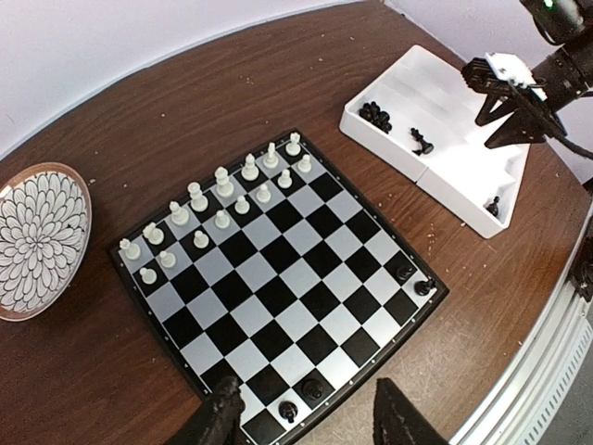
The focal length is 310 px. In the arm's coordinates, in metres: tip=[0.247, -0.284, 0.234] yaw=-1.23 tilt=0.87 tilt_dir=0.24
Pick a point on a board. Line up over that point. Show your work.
Board: at (293, 298)
Where the gripper would land: (282, 377)
Error right in the picture ≈ 0.010 m
Error up in the picture ≈ 0.078 m
Picture right, in the arm's axes = (cos(yaw), sin(yaw)) = (cos(-1.23), sin(-1.23)) = (0.334, -0.942)
Picture up, in the arm's axes = (-sin(yaw), cos(yaw)) = (0.942, 0.334)
Move = error right × picture right + error up × picture up = 0.010 × (0.334, -0.942) + 0.078 × (0.942, 0.334) = (0.077, 0.017) m
New position = tip + move = (0.247, -0.284) + (0.077, 0.017) = (0.324, -0.267) m
Distance to move = √(0.077² + 0.017²) = 0.079 m
Lined up already (within 0.02 m)? 0.079 ≥ 0.02, so no
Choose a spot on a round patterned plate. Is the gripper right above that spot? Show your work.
Round patterned plate: at (46, 199)
Where the gripper would land: (282, 377)
Error right in the picture ≈ -0.325 m
Error up in the picture ≈ 0.181 m
Picture right, in the arm's axes = (cos(yaw), sin(yaw)) = (cos(-1.23), sin(-1.23)) = (0.334, -0.942)
Picture up, in the arm's axes = (-sin(yaw), cos(yaw)) = (0.942, 0.334)
Move = error right × picture right + error up × picture up = -0.325 × (0.334, -0.942) + 0.181 × (0.942, 0.334) = (0.062, 0.367) m
New position = tip + move = (0.247, -0.284) + (0.062, 0.367) = (0.309, 0.083) m
Distance to move = √(0.062² + 0.367²) = 0.372 m
Lined up (within 0.02 m)? 0.372 ≥ 0.02, so no
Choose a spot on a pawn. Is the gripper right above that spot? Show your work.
Pawn: at (284, 181)
Where the gripper would land: (282, 377)
Error right in the picture ≈ -0.004 m
Error up in the picture ≈ 0.211 m
Picture right, in the arm's axes = (cos(yaw), sin(yaw)) = (cos(-1.23), sin(-1.23)) = (0.334, -0.942)
Picture up, in the arm's axes = (-sin(yaw), cos(yaw)) = (0.942, 0.334)
Move = error right × picture right + error up × picture up = -0.004 × (0.334, -0.942) + 0.211 × (0.942, 0.334) = (0.197, 0.074) m
New position = tip + move = (0.247, -0.284) + (0.197, 0.074) = (0.444, -0.210) m
Distance to move = √(0.197² + 0.074²) = 0.210 m
Lined up (within 0.02 m)? 0.210 ≥ 0.02, so no
